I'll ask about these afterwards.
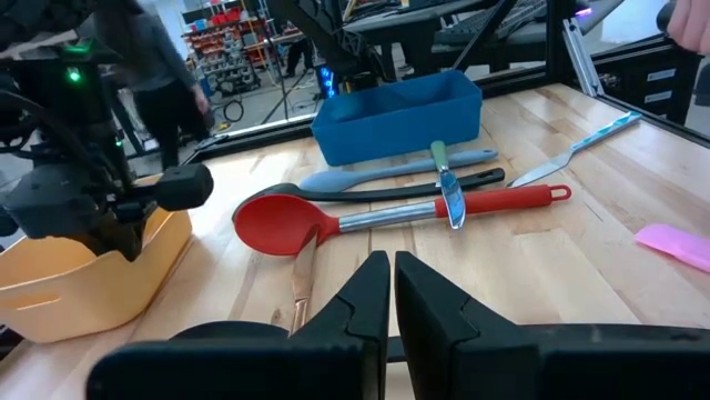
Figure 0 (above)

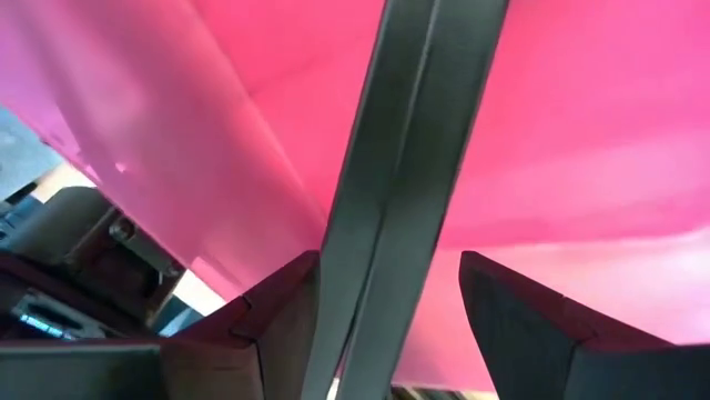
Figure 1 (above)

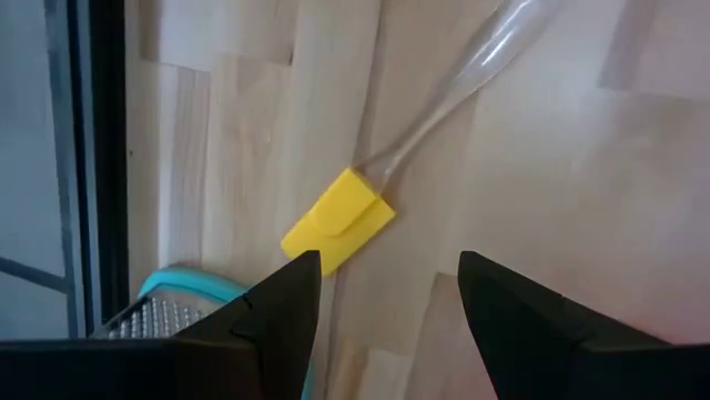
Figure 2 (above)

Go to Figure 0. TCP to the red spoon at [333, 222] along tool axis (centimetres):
26.8
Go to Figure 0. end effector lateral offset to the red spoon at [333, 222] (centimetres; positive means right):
-3.9
